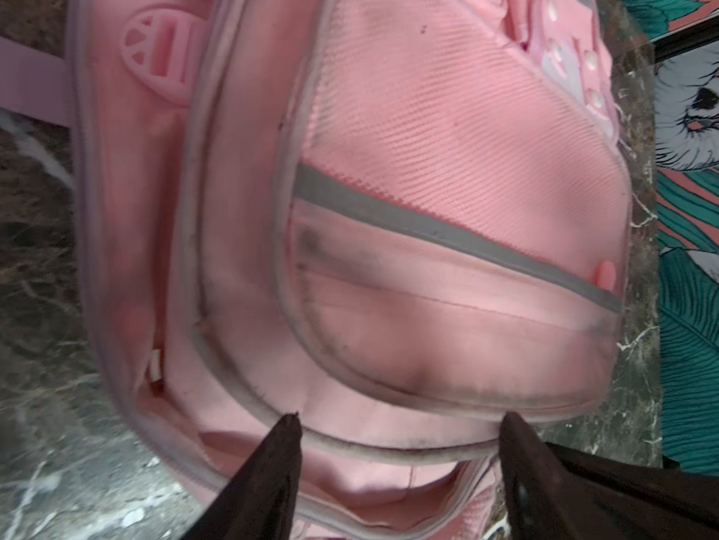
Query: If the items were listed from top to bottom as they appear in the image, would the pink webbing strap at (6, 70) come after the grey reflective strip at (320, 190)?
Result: no
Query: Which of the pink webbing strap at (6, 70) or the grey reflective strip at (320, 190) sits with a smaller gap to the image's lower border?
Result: the grey reflective strip
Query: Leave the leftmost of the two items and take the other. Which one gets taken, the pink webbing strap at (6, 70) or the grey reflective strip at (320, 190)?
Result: the grey reflective strip
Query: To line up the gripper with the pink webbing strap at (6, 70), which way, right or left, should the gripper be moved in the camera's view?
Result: left
